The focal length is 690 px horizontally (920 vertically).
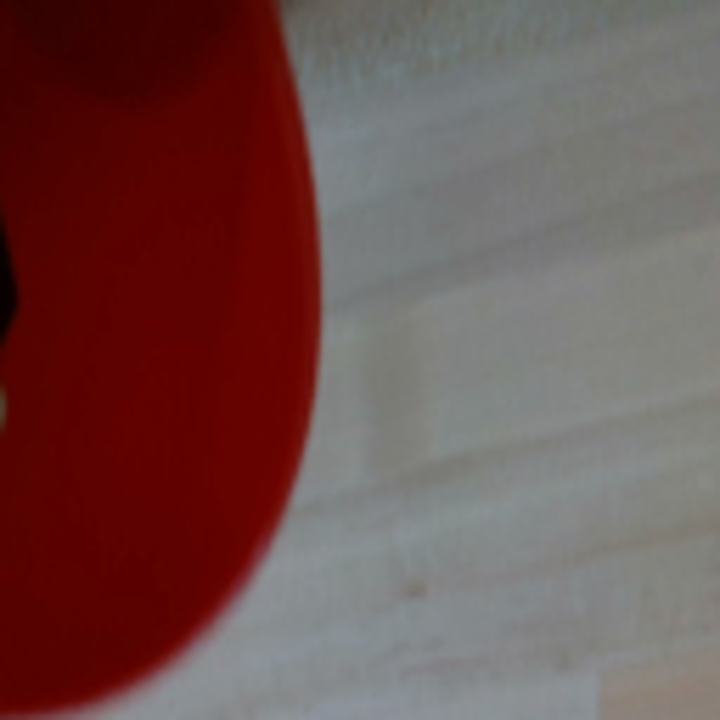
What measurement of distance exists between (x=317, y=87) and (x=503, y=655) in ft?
0.43

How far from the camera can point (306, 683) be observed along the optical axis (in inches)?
7.86

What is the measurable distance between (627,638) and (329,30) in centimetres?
14.8

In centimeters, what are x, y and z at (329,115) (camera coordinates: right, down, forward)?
(-0.6, -3.5, 13.4)

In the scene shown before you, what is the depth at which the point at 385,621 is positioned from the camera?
0.627 feet

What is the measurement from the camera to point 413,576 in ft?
0.61

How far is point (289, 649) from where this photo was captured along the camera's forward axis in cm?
19.4

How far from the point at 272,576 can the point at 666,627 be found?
0.359 ft

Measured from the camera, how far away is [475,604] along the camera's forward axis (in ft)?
0.62

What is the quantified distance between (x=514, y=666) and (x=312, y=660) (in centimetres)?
5.8

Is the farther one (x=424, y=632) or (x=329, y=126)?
(x=424, y=632)

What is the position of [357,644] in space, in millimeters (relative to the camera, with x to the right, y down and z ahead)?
(-1, 60, 194)

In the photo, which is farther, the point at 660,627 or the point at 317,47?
the point at 660,627

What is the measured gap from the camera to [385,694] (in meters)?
0.20

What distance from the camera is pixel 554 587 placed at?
18.8 centimetres

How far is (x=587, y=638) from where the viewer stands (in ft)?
0.64
